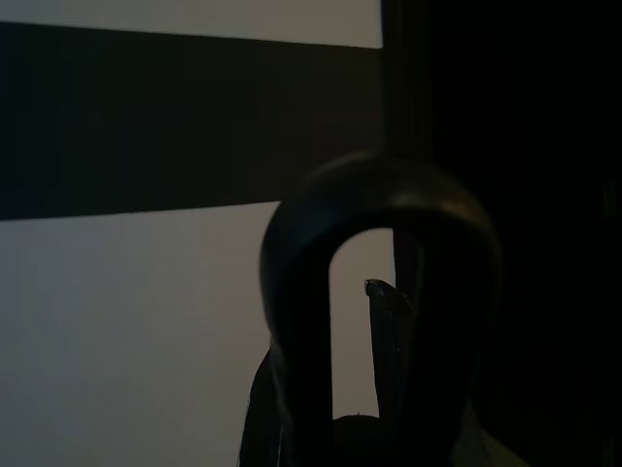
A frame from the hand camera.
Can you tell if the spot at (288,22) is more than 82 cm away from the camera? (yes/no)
No.
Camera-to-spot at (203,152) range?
45.8 cm.
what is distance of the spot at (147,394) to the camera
43.5 cm.
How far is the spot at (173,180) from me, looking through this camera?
44.7 cm.
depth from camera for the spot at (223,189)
46.7 cm.
